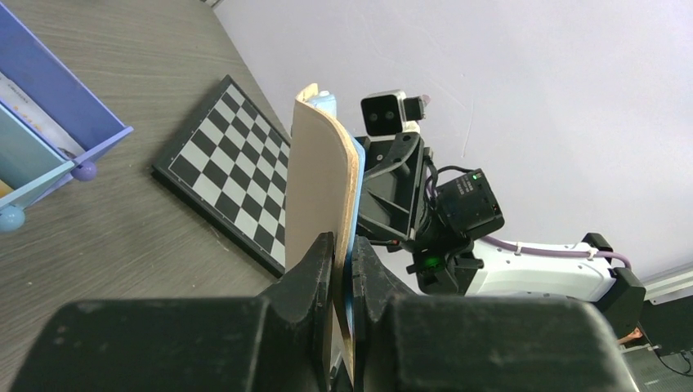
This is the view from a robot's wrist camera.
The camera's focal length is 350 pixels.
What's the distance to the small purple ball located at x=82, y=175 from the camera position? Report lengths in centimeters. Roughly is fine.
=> 30 centimetres
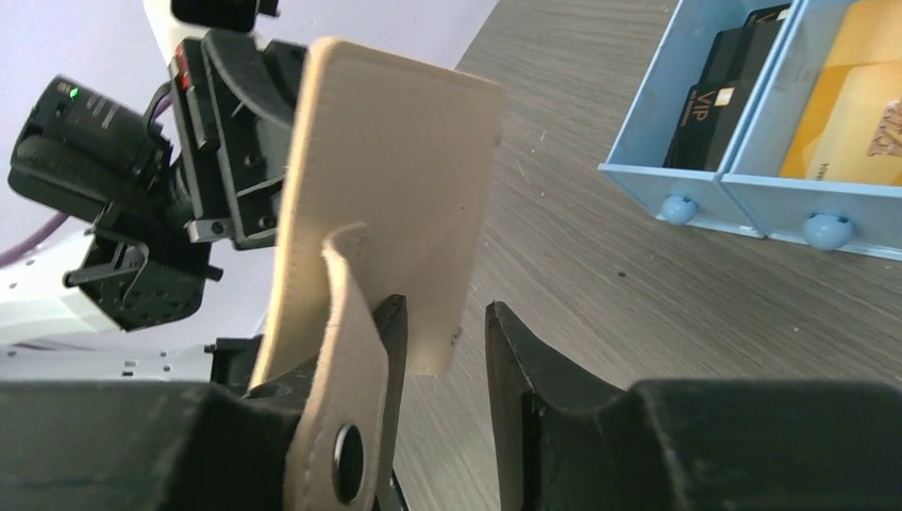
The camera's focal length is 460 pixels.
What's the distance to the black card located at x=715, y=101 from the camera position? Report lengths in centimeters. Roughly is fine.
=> 29 centimetres
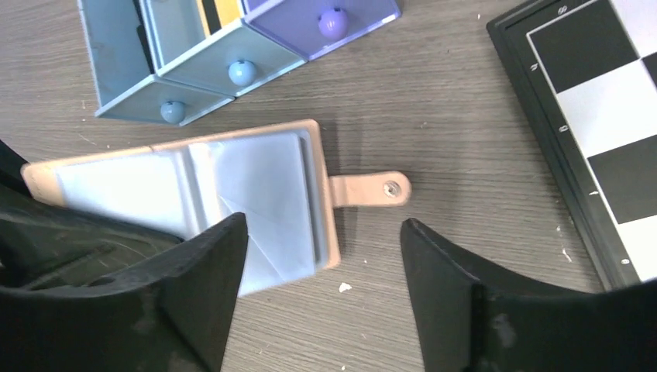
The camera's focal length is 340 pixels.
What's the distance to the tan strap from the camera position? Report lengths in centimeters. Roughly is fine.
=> 22 centimetres
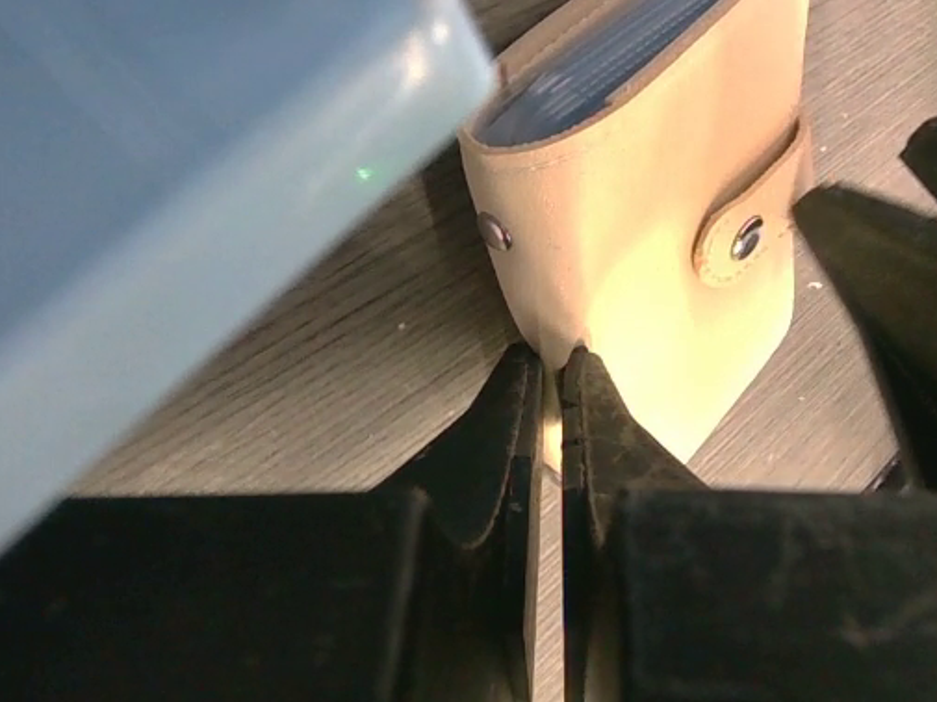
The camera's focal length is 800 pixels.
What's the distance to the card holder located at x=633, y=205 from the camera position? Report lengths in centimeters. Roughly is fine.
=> 13 centimetres
